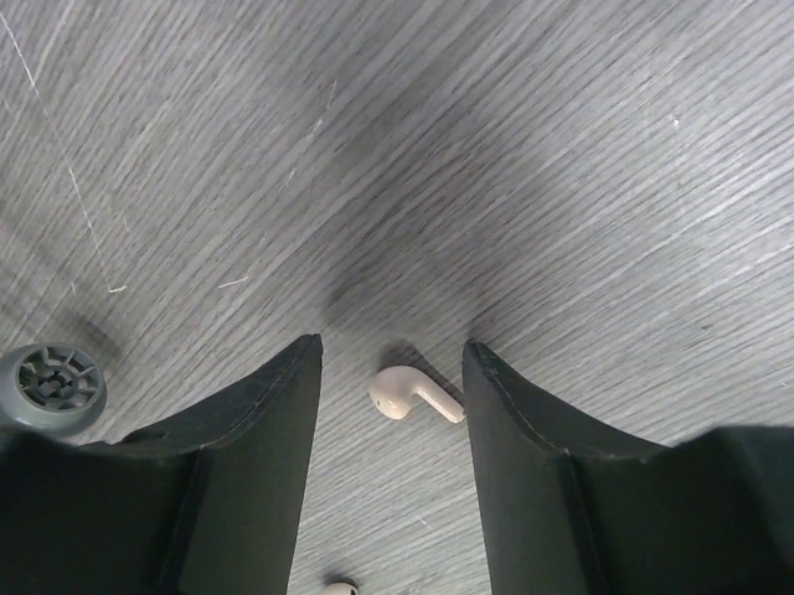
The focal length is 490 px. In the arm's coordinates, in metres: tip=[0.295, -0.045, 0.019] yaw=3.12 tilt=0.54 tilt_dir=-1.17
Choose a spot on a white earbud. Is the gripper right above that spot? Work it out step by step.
White earbud: at (395, 387)
Going straight down, the gripper lands at: (395, 345)
Error right in the image ≈ 0.001 m
Error up in the image ≈ -0.012 m
Image right, in the arm's axes = (cos(yaw), sin(yaw)) = (cos(3.12), sin(3.12)) = (-1.000, 0.022)
Image up, in the arm's axes = (-sin(yaw), cos(yaw)) = (-0.022, -1.000)
Move = error right * image right + error up * image up = 0.001 * (-1.000, 0.022) + (-0.012) * (-0.022, -1.000) = (-0.001, 0.012) m
Target = tip + move = (0.295, -0.045) + (-0.001, 0.012) = (0.294, -0.033) m
Length of the move = sqrt((-0.001)^2 + 0.012^2) = 0.012 m
Lined up (within 0.02 m)? 0.012 < 0.02, so yes
